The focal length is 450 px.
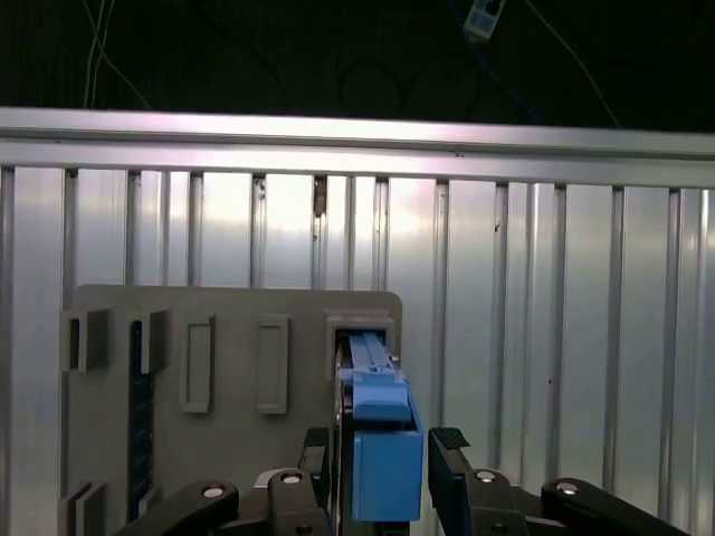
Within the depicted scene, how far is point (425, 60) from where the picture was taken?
3.654 feet

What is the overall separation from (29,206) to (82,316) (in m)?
0.090

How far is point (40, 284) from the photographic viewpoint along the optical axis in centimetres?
28.3

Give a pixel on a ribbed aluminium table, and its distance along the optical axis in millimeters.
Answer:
[537, 279], 296 millimeters

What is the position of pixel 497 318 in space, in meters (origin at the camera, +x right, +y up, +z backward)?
(0.096, -0.031, -0.296)

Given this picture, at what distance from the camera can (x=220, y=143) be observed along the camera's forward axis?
28.7cm

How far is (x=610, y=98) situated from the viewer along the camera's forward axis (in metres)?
1.144

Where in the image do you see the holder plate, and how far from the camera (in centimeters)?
(223, 324), 27.6 centimeters

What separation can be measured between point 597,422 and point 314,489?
0.862ft

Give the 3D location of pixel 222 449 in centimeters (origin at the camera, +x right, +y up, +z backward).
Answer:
(-8.3, -11.1, -27.7)

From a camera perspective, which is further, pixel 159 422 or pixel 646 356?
pixel 646 356

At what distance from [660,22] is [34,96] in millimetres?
1614

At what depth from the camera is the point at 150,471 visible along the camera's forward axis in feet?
0.894

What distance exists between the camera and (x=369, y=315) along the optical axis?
0.880 ft

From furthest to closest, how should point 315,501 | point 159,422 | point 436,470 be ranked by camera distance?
point 159,422
point 436,470
point 315,501

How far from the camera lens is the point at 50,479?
285mm

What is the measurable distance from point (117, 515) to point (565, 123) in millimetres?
1236

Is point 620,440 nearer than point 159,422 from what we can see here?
No

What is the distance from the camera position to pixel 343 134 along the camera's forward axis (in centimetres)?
28.8
